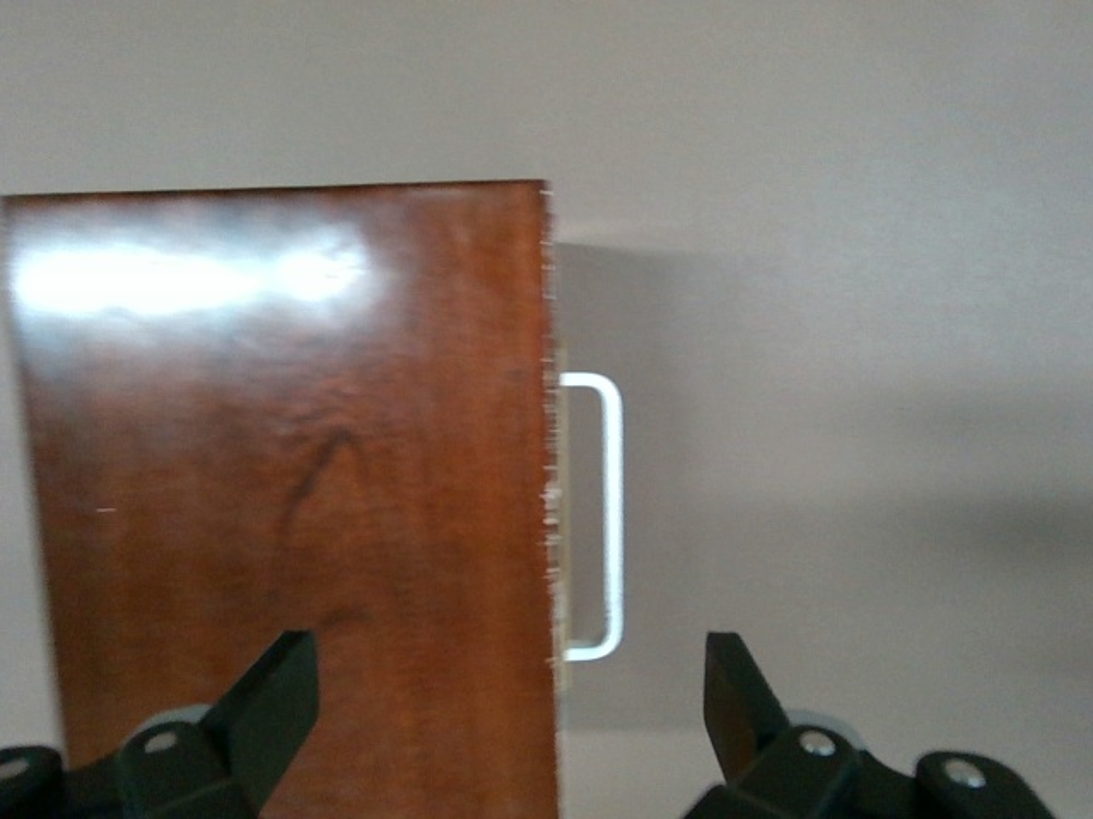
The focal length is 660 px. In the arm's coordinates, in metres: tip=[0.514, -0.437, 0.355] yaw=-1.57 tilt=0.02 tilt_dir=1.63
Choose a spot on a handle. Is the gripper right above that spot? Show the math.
Handle: pixel (598, 383)
Where the gripper would land: (537, 517)
Gap right in the picture: about 0.032 m
Gap up in the picture: about 0.062 m
Picture right, in the arm's axes = (cos(yaw), sin(yaw)) = (cos(-1.57), sin(-1.57)) = (0.001, -1.000)
Picture up, in the arm's axes = (-sin(yaw), cos(yaw)) = (1.000, 0.001)
Move = gap right * picture right + gap up * picture up = 0.032 * (0.001, -1.000) + 0.062 * (1.000, 0.001) = (0.062, -0.032) m
Goal = tip + move = (0.514, -0.437) + (0.062, -0.032) = (0.576, -0.469) m
Length of the move = sqrt(0.062^2 + (-0.032)^2) = 0.070 m
Lined up (within 0.02 m)? 0.070 >= 0.02, so no
